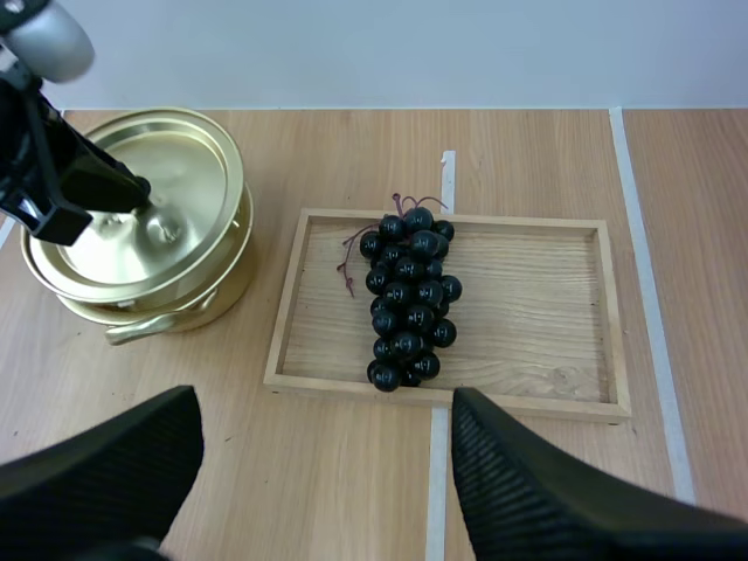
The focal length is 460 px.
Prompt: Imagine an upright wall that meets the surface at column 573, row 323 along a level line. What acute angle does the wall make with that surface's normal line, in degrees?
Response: 0

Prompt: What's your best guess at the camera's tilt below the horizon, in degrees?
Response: 63

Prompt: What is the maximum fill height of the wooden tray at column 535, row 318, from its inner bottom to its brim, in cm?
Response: 1.6

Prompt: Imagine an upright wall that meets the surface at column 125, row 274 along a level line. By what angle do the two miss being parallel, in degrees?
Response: 85

